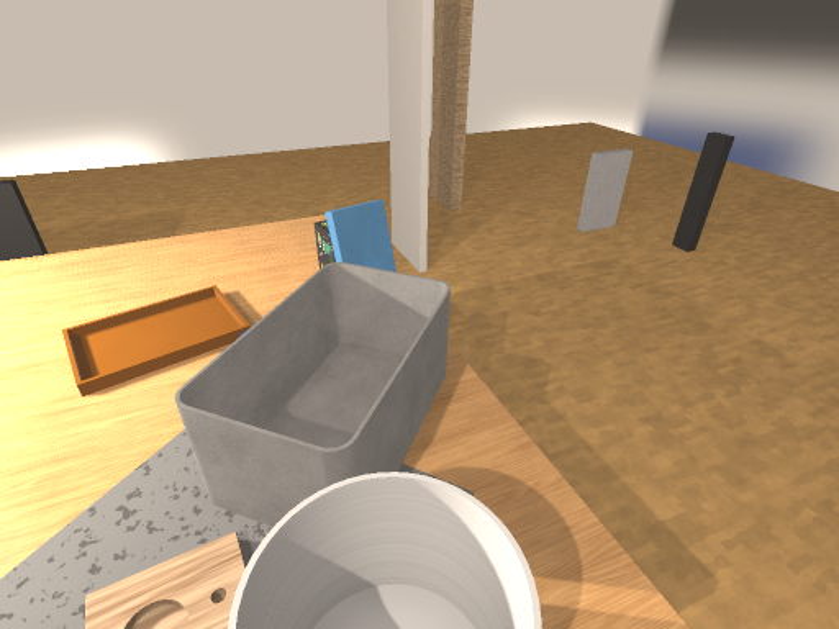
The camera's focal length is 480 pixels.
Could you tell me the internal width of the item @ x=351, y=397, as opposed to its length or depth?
About 175 millimeters
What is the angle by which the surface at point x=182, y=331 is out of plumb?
About 90 degrees
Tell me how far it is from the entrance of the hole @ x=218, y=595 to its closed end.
About 11 millimeters
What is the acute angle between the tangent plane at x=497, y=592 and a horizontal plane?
About 88 degrees
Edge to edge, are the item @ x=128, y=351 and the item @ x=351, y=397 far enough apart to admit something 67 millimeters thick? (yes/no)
Yes
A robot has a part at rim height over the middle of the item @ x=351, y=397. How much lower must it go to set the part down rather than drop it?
About 136 millimeters
